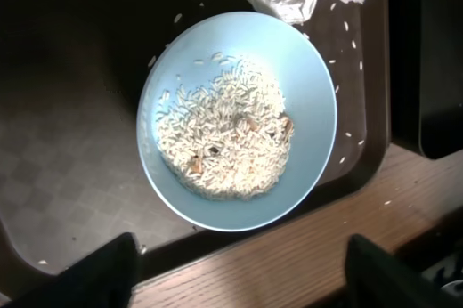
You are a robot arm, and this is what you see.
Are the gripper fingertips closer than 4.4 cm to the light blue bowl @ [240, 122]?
no

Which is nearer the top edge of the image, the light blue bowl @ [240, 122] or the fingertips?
the light blue bowl @ [240, 122]

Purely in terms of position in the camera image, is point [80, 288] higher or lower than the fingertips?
lower

